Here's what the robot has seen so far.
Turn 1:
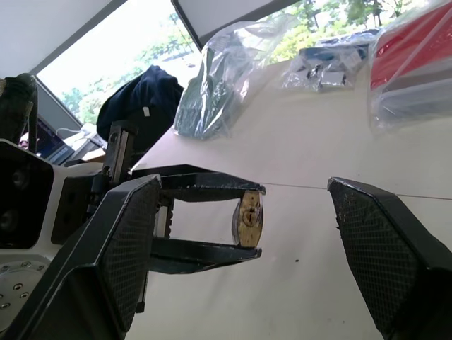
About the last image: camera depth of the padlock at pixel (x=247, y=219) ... 12.4 centimeters.
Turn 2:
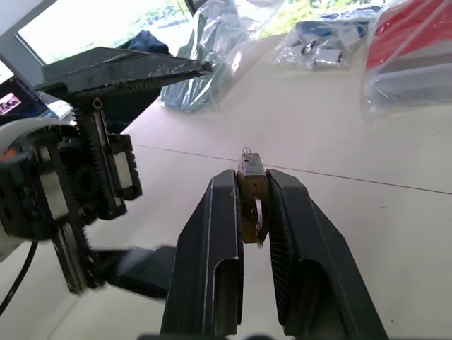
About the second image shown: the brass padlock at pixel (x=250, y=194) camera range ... 8.7 centimeters.
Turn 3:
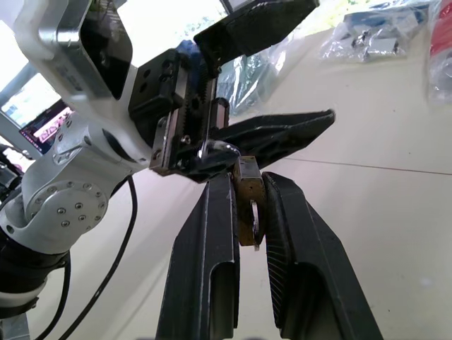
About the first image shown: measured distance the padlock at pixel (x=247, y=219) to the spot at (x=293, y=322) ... 14.9 centimeters.
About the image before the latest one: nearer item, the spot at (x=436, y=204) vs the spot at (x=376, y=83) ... The spot at (x=436, y=204).
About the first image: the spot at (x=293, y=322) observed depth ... 22.4 centimeters.
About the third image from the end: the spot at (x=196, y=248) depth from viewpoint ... 12.9 centimeters.
